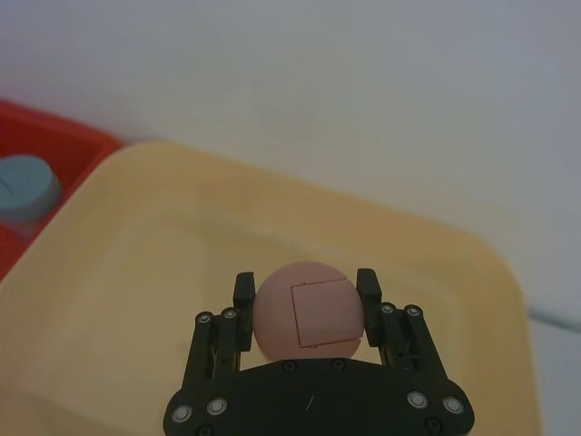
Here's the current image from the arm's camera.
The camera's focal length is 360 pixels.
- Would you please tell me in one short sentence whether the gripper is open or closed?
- The gripper is closed around a round pink object, with its fingers held apart by it.
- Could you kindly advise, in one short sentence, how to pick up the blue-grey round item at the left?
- Grip it gently by its sides, taking care not to bump the red container's wall.
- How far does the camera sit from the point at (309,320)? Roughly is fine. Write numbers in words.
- Six inches.
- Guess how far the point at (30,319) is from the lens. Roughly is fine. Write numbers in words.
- Ten inches.
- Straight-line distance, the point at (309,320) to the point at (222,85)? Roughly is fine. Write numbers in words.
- Seven inches.
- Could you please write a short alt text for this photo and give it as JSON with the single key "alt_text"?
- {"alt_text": "A black two-fingered gripper holds a round pink object above a cream container."}
